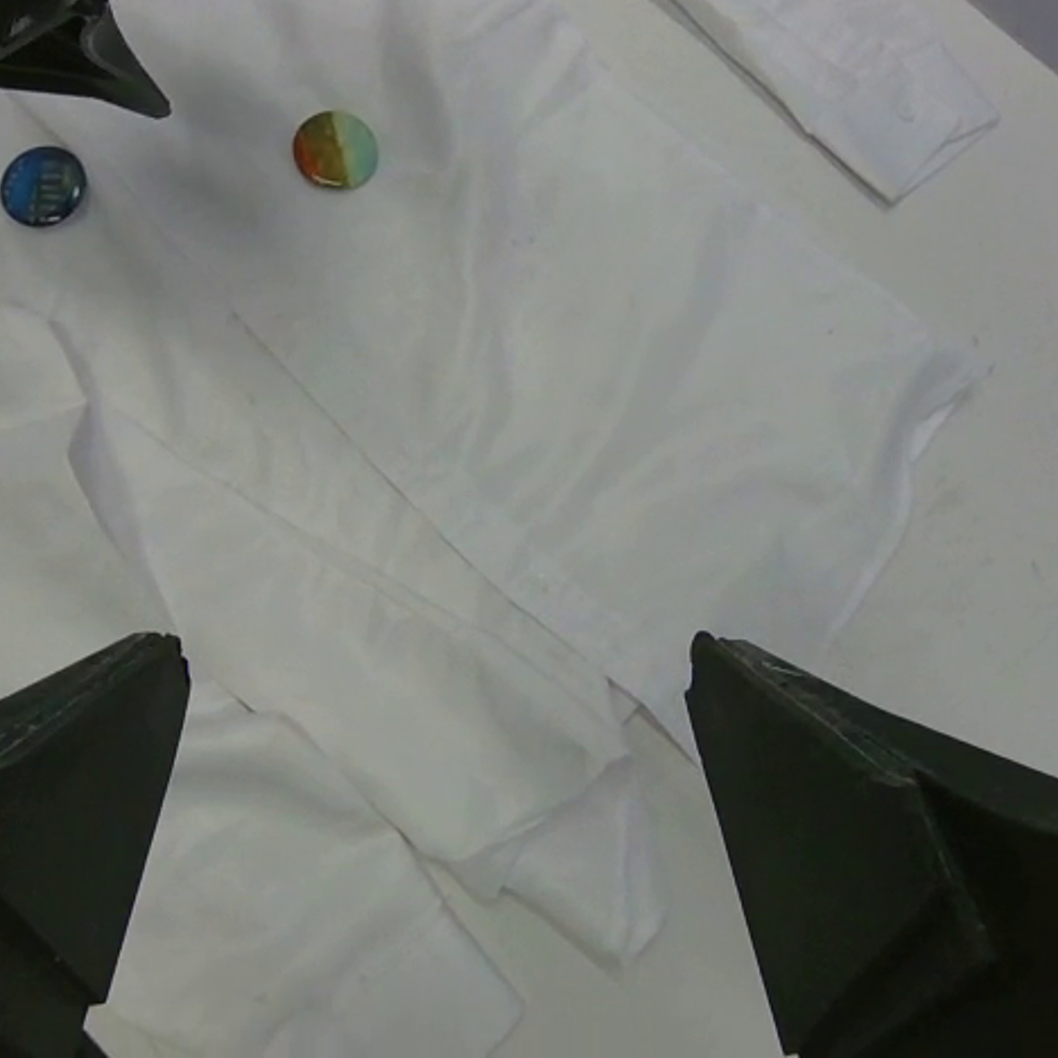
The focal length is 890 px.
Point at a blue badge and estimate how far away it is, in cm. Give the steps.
Location: (44, 186)
Edges: (1, 187), (87, 187)
Size in the image = 87 - 1 = 86 px
Physical size ~ 4.2 cm
Depth = focal length * physical size / size in the image = 890 * 4.2 / 86 = 43.5 cm
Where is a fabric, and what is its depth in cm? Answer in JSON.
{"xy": [846, 53], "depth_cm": 48.9}
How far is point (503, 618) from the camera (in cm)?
40.4
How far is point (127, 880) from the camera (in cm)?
12.9
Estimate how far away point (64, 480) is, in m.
0.400
